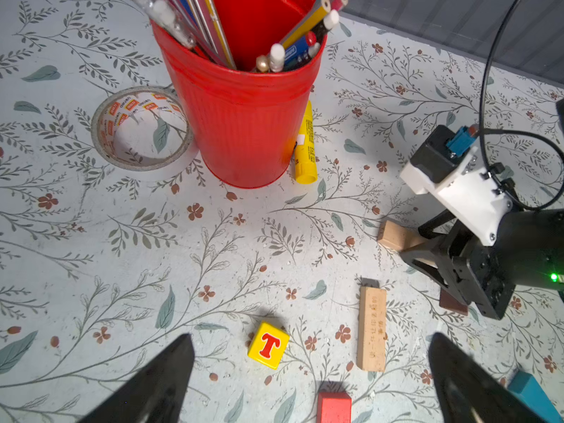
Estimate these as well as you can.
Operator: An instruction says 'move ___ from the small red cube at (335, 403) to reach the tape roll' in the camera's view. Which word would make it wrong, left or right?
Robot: right
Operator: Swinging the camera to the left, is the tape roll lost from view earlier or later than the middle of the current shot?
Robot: later
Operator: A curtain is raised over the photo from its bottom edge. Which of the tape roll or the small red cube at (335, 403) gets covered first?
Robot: the small red cube
